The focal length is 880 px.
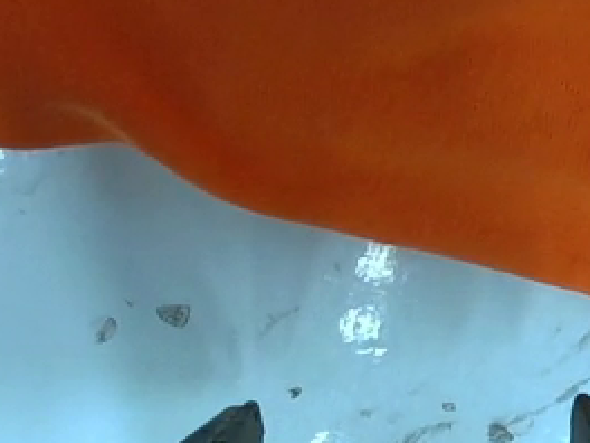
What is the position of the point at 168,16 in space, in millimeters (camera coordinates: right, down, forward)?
(-17, -28, 127)

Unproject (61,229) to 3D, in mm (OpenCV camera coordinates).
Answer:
(-36, 2, 143)

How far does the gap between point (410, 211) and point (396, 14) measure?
3.2 centimetres

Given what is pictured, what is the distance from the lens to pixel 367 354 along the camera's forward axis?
160mm

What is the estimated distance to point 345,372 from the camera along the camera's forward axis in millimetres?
161

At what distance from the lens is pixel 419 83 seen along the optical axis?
132mm

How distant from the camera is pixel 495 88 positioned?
0.132 m

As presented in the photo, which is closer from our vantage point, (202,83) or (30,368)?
(202,83)

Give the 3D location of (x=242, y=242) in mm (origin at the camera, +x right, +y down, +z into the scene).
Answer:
(-8, 4, 147)

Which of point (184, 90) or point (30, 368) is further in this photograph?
point (30, 368)

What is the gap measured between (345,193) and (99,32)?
0.043 metres

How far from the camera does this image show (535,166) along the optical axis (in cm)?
13.9

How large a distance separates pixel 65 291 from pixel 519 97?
7.9cm

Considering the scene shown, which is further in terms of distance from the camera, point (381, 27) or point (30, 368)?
point (30, 368)

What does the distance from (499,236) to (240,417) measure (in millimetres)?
53

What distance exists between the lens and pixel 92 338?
15.3 centimetres

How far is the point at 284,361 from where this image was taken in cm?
15.9

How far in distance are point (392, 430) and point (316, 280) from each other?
0.126 ft

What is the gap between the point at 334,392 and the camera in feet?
0.536

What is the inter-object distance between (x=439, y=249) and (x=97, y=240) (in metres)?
0.056

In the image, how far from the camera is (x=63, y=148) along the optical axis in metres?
0.138
